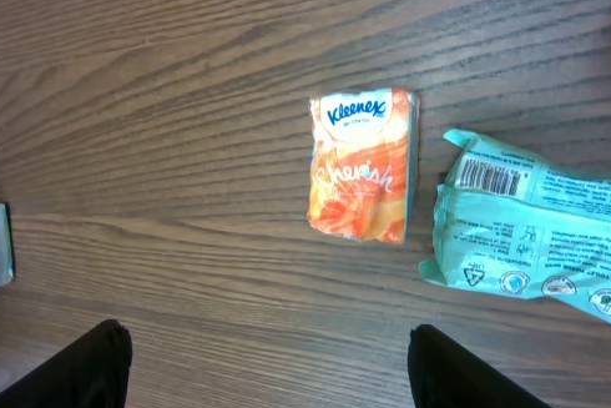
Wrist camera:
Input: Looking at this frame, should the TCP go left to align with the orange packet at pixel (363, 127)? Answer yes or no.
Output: No.
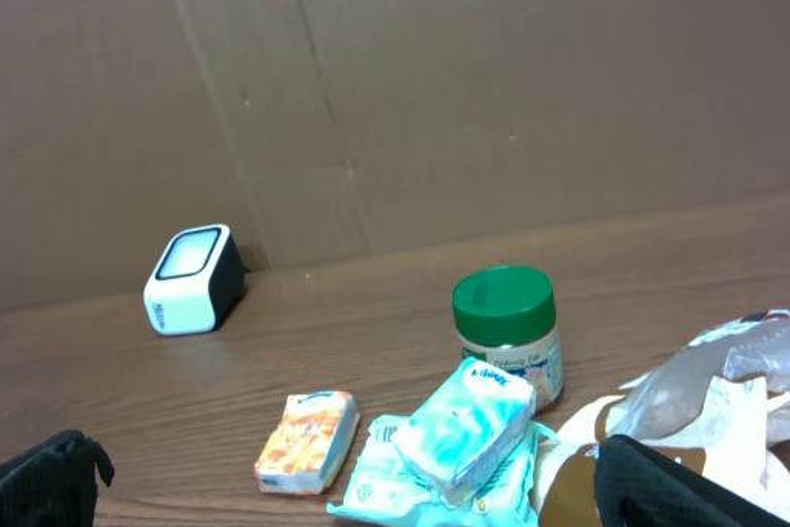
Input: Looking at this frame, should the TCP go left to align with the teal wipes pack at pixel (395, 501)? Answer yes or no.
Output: No.
